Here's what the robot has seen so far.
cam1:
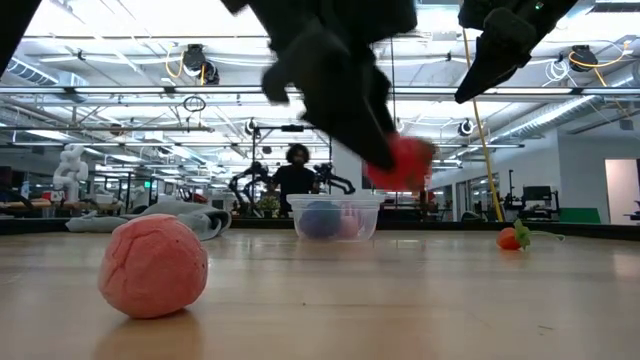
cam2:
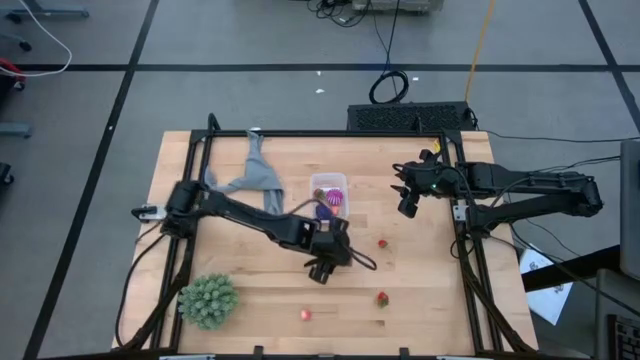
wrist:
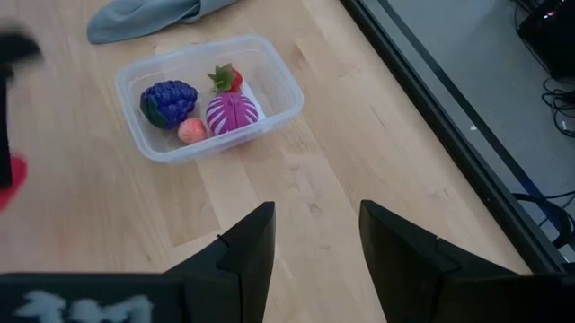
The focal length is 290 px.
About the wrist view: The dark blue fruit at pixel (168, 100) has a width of 0.06 m.
